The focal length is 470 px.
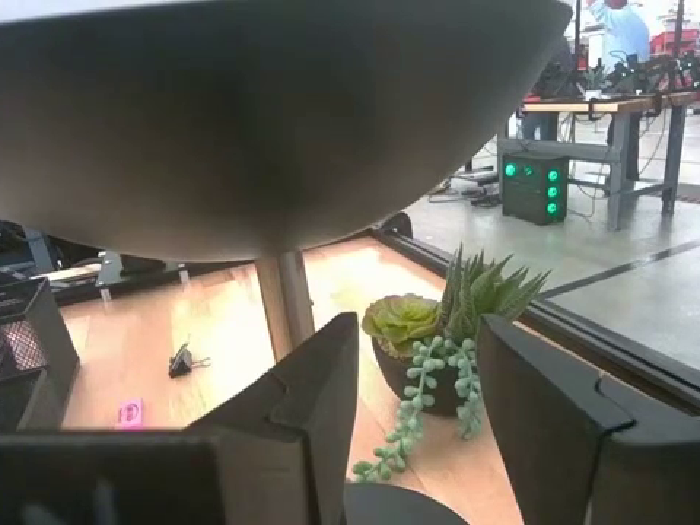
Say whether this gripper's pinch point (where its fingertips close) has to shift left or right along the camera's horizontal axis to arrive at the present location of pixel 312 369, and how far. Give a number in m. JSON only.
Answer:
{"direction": "left", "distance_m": 0.023}

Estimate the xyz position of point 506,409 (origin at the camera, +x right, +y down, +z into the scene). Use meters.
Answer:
(0.029, 0.027, 0.086)

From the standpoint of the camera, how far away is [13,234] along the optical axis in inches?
71.64

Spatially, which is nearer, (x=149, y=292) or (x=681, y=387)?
(x=681, y=387)

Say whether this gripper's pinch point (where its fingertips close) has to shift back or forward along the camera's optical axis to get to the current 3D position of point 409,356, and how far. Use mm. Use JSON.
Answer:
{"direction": "forward", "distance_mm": 254}

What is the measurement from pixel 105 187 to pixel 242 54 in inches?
1.35

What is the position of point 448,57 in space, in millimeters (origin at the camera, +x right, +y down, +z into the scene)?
(16, -34, 77)

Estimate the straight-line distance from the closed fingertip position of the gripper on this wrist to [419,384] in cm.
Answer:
26.4

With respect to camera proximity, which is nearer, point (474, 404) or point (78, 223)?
point (78, 223)

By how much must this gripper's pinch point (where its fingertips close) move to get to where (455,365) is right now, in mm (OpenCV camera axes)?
(59, 55, 230)

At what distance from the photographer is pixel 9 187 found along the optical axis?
84 mm

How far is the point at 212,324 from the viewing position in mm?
584

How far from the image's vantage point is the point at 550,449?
0.070 meters

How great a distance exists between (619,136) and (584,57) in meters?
0.509

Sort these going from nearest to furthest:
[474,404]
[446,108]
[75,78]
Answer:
[75,78]
[446,108]
[474,404]

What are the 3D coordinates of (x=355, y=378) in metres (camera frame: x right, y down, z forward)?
(0.001, 0.023, 0.093)

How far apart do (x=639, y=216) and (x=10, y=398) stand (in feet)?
11.400

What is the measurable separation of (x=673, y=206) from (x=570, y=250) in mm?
999

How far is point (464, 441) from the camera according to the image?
1.123 ft

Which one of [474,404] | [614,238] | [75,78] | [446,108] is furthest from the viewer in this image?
[614,238]

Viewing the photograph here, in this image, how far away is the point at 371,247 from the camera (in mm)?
790

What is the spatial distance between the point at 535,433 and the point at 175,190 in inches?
2.87

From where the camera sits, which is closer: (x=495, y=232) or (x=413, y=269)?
(x=413, y=269)

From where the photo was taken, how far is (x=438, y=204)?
387.9 cm

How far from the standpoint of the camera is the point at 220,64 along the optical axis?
0.220 ft

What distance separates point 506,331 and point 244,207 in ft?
0.184

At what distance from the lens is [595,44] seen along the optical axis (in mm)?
2646
